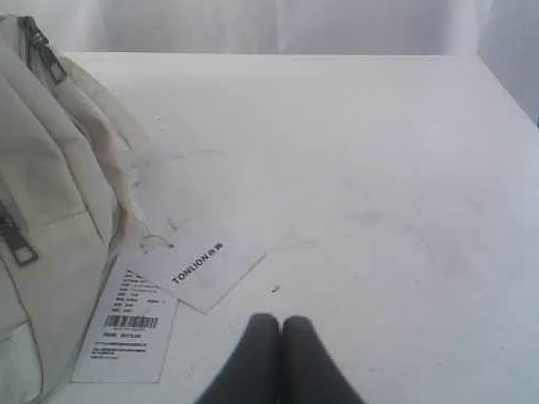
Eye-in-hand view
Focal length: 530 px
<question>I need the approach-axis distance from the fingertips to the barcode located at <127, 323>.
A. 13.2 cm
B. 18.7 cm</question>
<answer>B</answer>
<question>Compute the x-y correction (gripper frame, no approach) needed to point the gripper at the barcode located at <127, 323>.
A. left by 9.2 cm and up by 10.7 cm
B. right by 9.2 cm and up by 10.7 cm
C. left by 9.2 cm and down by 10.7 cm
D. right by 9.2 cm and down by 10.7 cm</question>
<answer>C</answer>
